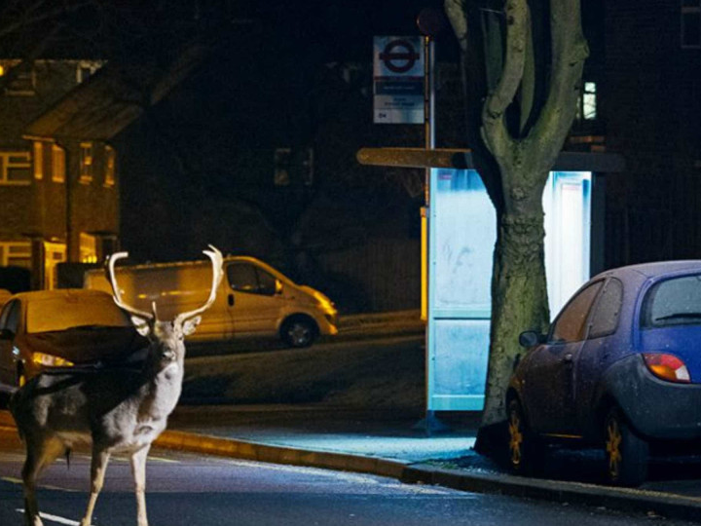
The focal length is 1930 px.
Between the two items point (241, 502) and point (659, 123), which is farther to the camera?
point (659, 123)

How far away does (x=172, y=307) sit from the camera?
136ft

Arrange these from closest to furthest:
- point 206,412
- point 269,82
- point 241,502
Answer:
point 241,502 < point 206,412 < point 269,82

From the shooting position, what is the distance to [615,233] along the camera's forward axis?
1130 inches

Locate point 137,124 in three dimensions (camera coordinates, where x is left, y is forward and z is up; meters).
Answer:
(5.91, 53.46, 3.85)

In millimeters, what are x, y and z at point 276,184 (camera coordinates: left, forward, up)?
(2134, 55227, 2246)

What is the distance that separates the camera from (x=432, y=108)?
2122 centimetres

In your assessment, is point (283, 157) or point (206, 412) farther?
point (283, 157)

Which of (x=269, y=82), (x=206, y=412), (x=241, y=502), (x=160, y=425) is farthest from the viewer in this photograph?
(x=269, y=82)

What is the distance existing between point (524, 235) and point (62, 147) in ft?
132

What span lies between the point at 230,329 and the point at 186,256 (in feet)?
46.7

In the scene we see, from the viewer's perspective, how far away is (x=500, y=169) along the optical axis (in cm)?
1841

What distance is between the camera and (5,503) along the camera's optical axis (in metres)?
14.8

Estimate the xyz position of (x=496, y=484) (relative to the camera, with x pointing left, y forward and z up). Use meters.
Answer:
(-1.17, 15.56, -1.79)

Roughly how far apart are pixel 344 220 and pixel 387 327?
1207cm

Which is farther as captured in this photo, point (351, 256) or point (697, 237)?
point (351, 256)

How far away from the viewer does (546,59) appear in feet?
63.5

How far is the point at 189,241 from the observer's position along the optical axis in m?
55.0

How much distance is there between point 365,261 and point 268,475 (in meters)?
38.3

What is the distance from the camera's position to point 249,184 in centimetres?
5487

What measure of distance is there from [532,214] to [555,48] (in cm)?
160

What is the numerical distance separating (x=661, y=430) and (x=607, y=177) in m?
30.2

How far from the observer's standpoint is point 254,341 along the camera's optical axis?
1608 inches
